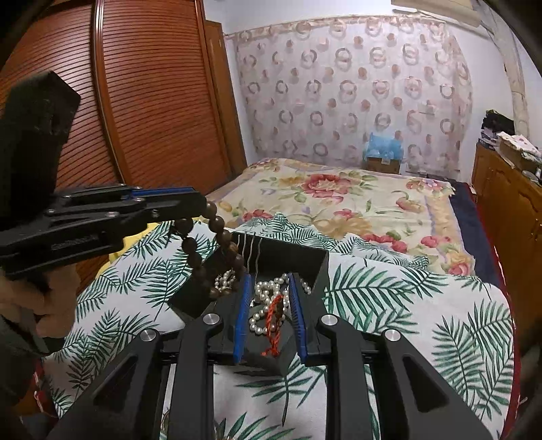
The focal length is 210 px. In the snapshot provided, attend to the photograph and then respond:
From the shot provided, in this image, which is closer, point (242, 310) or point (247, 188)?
point (242, 310)

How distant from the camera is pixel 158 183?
3.005 ft

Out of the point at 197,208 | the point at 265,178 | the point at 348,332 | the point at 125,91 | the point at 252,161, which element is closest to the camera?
the point at 348,332

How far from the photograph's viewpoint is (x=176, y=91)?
0.861m

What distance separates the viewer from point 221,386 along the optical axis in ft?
0.517

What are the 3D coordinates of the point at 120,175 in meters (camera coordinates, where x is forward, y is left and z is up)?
(0.738, 0.671, 0.237)

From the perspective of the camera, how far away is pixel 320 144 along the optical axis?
6.274 ft

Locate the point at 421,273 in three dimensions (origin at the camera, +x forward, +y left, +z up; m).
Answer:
(0.215, -0.198, -0.060)

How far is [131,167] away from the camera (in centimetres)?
75.7

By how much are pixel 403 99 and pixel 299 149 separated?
119.6 centimetres

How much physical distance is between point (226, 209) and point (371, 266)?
0.789m

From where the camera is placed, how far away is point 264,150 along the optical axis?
2.242m

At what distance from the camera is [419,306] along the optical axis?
184mm

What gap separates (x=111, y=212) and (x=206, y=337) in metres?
0.074

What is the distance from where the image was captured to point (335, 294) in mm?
230

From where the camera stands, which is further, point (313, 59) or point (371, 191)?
point (313, 59)

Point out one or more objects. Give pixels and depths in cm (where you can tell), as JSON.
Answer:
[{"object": "red braided cord", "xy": [274, 322]}, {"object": "dark brown wooden bead bracelet", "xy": [203, 250]}, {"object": "open black jewelry box", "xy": [285, 257], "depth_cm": 24.2}, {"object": "white pearl strand", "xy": [268, 294]}]

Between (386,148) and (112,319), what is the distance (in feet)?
6.648
